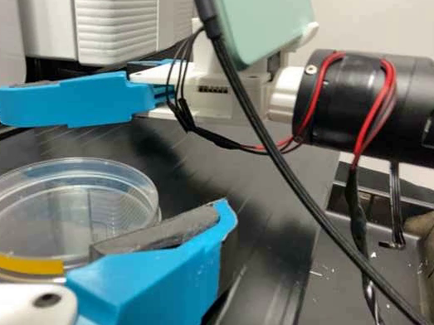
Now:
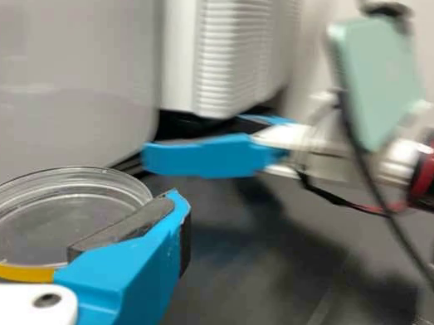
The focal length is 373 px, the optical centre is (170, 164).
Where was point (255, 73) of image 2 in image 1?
[147, 15]
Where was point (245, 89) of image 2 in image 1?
[136, 32]
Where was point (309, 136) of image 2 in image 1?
[190, 69]
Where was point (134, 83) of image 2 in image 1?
out of view
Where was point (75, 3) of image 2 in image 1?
out of view
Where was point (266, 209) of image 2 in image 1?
[155, 163]
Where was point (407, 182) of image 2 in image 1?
[296, 113]
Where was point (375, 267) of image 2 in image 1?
[268, 215]
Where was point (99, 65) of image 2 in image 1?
out of view
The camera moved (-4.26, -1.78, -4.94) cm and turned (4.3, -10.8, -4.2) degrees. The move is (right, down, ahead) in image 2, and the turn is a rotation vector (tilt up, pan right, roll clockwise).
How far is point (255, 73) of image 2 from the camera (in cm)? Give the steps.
In image 1: (147, 15)
Lens distortion: small
Without the rotation = (147, 15) rotated by (-4.3, 10.8, 4.2) degrees = (227, 47)
Disparity in x = 227 − 255 = -28 px
Pixels from centre = 227 − 170 = 57 px
Depth = (focal length × move right − pixels from centre × move ahead) / disparity = (373 × (-4.26) − 57 × (-4.94)) / (-28) = (-1588.98 − (-281.58)) / (-28) = -1307.4 / (-28) = 46.7 cm
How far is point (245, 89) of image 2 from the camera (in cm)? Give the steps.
In image 1: (136, 32)
Lens distortion: small
Without the rotation = (136, 32) rotated by (-4.3, 10.8, 4.2) degrees = (215, 63)
Disparity in x = 215 − 245 = -30 px
Pixels from centre = 215 − 170 = 45 px
Depth = (focal length × move right − pixels from centre × move ahead) / disparity = (373 × (-4.26) − 45 × (-4.94)) / (-30) = (-1588.98 − (-222.3)) / (-30) = -1366.68 / (-30) = 45.6 cm
